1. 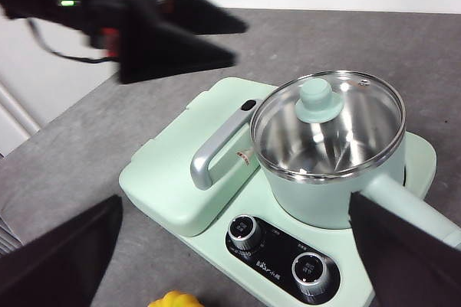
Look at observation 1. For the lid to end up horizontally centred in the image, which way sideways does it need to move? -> left
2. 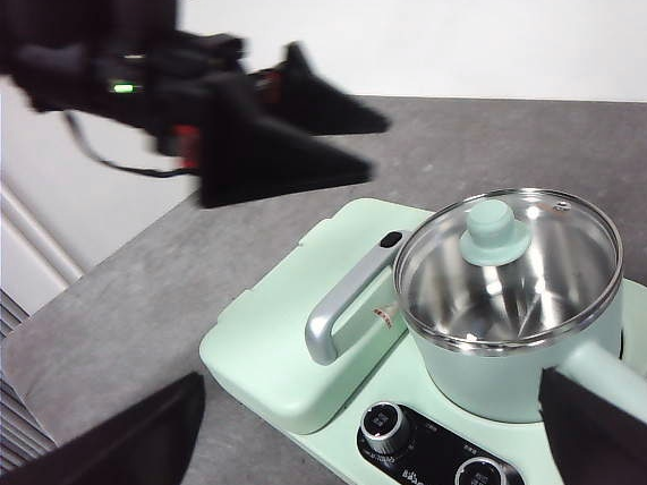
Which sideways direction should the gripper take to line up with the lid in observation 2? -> right
